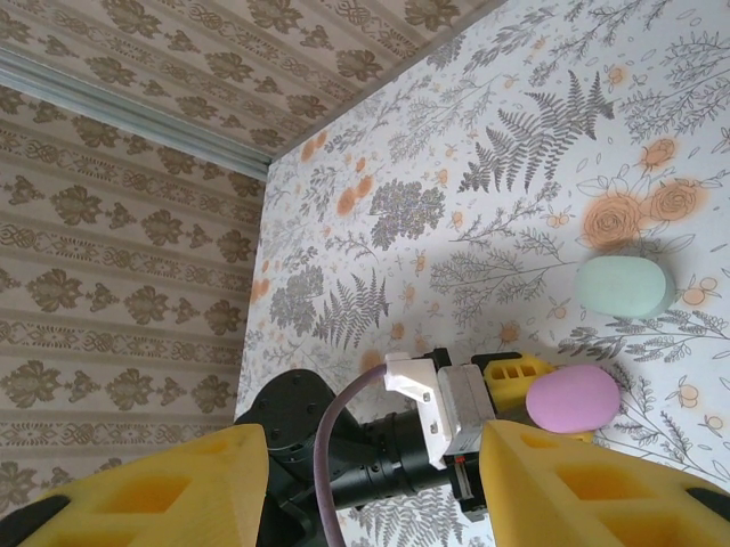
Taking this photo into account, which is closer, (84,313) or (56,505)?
(56,505)

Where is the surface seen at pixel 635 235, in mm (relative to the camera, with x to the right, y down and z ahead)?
(192, -27, 316)

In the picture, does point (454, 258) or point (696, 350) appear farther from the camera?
point (454, 258)

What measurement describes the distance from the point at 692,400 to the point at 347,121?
55.5cm

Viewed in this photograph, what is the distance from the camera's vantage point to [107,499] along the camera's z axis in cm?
6.3

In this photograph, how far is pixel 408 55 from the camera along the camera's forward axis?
2.007 feet

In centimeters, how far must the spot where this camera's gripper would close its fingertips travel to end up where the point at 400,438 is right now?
22.7

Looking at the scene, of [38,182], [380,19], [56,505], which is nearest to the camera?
[56,505]

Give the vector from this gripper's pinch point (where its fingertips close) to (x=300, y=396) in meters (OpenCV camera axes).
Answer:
(-0.044, 0.043, 0.191)

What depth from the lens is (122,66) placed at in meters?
0.682

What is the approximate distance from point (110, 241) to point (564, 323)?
2.352 feet

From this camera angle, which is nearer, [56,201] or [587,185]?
[587,185]

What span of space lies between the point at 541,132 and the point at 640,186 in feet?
0.355

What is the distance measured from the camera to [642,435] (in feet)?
0.939

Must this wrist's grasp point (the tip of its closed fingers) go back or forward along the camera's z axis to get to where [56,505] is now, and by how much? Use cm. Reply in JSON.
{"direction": "back", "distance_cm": 3.2}

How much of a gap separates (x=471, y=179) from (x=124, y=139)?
644 mm

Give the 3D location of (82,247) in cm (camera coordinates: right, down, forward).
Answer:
(-46.5, -4.1, 71.8)

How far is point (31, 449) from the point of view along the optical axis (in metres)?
0.641

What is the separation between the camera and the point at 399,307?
1.621ft

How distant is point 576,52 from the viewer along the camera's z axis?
15.17 inches

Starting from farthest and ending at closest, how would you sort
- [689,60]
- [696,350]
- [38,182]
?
[38,182] > [689,60] > [696,350]

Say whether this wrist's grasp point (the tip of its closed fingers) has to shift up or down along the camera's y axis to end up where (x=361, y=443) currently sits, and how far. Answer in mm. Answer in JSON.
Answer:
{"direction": "down", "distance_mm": 79}

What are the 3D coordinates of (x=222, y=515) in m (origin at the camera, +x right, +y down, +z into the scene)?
(-0.023, 0.038, 0.068)

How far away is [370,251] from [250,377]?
0.338m

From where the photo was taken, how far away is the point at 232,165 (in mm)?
895

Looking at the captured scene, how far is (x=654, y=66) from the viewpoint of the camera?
33.1 centimetres

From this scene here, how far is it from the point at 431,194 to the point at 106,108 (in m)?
0.606
